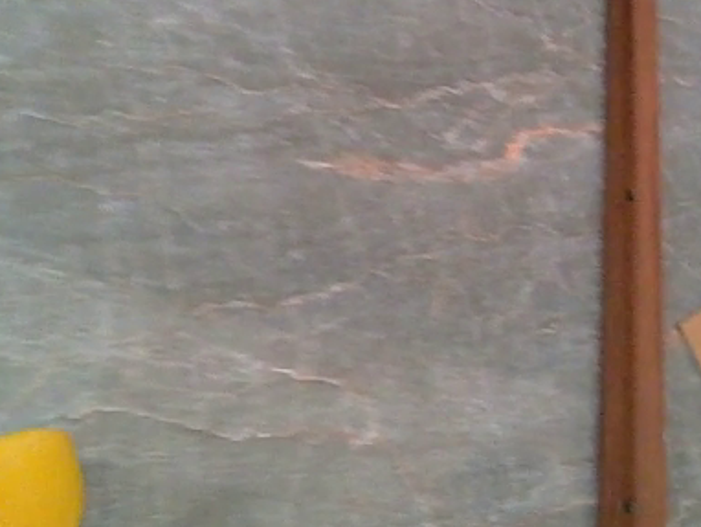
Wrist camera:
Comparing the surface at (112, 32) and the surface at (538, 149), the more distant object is the surface at (538, 149).
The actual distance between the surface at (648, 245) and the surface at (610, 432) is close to 8.3 cm.
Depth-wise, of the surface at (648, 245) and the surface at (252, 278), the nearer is the surface at (252, 278).
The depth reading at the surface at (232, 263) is 25.7 cm.
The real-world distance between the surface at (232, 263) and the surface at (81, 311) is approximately 5.0 cm.
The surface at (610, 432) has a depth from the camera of 28.4 cm.
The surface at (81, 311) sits 23.7 cm from the camera.
